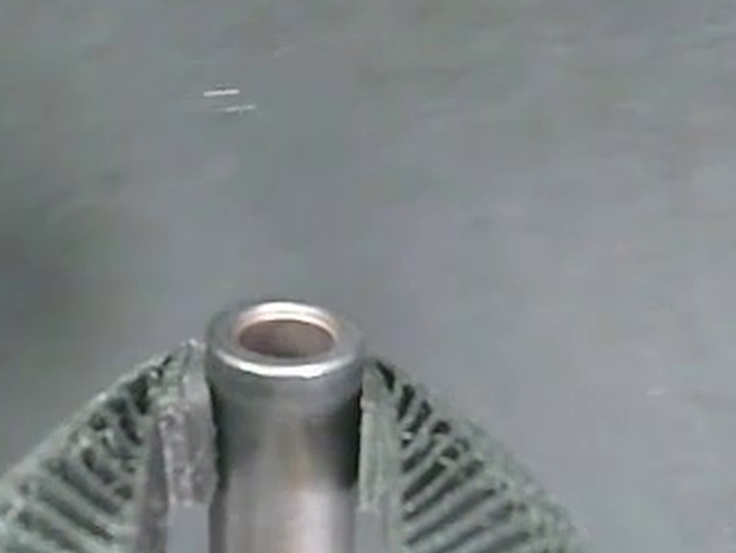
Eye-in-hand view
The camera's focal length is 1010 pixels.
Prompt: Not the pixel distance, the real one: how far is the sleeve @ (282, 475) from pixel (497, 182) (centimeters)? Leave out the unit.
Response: 11.2

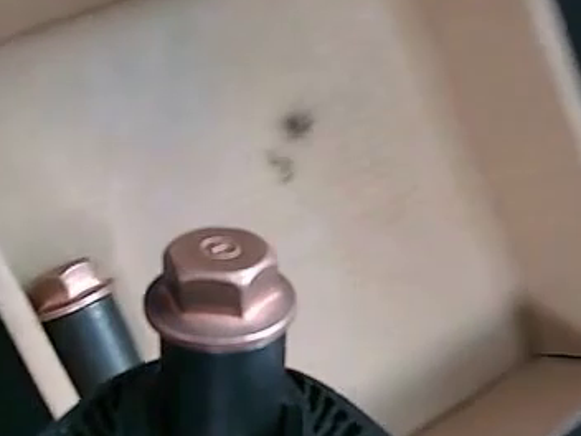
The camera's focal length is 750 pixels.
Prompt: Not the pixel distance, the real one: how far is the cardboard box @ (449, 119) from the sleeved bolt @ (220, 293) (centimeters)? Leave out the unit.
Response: 16.3

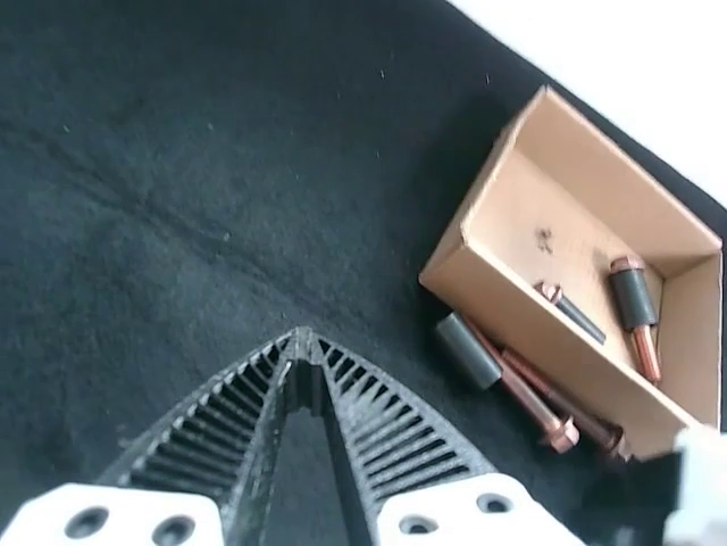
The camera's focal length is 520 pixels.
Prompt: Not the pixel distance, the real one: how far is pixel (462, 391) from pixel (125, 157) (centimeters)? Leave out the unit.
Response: 16.3

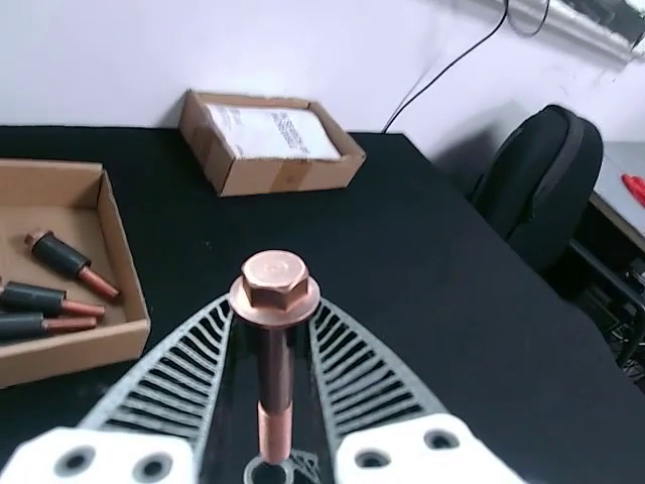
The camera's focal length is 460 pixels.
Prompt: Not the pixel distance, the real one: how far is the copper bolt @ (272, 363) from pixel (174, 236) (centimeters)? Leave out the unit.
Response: 35.1

